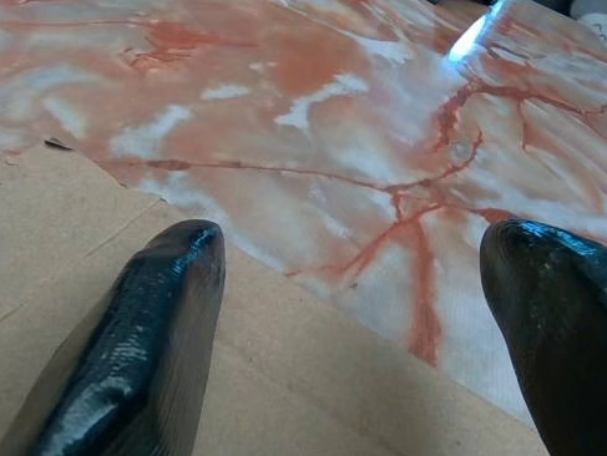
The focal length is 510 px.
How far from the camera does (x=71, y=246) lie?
119 mm

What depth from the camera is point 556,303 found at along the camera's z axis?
76 mm

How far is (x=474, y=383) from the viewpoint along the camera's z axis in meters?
0.131

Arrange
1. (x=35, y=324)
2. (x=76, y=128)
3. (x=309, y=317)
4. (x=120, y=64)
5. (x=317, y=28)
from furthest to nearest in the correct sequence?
(x=317, y=28) → (x=120, y=64) → (x=76, y=128) → (x=309, y=317) → (x=35, y=324)

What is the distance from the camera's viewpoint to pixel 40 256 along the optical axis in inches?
4.46

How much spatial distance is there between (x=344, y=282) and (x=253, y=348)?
39 millimetres

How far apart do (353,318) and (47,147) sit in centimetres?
9.9

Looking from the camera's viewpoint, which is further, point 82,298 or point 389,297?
point 389,297

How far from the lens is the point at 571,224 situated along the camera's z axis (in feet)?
0.722

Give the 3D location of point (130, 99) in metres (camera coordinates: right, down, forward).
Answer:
(-0.061, -0.046, 0.177)

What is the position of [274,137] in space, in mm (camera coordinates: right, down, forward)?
(-11, -34, 190)

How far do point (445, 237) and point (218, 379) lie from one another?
0.104m

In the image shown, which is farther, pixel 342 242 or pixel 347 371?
pixel 342 242

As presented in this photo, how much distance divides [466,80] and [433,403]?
0.242 metres

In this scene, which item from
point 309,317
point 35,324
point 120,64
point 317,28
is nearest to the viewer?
point 35,324

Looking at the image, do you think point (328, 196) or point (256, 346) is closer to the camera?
point (256, 346)

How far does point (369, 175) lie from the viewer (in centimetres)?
19.3

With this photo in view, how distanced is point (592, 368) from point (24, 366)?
3.75 inches

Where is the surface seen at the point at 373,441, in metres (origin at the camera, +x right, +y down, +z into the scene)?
(0.015, 0.045, 0.107)

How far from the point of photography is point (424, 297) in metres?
0.151

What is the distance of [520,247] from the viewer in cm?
8.6

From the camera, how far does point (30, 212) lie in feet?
0.402

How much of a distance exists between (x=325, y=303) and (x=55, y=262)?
0.221ft
